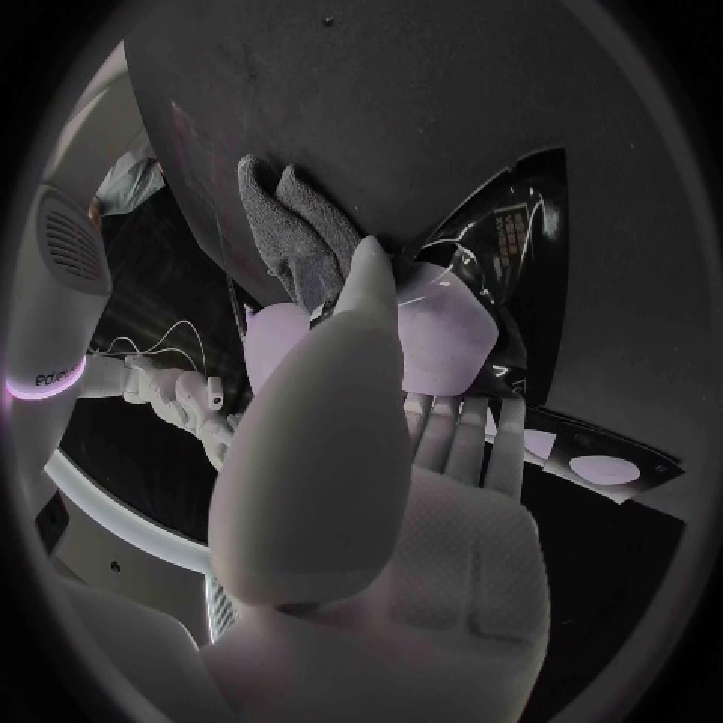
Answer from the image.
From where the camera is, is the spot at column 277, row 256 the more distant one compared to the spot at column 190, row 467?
No.

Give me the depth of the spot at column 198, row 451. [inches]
43.0 inches.

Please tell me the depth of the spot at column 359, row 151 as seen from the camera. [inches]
3.0 inches.

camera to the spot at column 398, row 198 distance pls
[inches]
3.5 inches.

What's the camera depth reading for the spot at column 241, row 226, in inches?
8.7 inches.

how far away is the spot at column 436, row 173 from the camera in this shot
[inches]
2.7 inches.

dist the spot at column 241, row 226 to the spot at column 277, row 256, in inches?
5.7 inches.

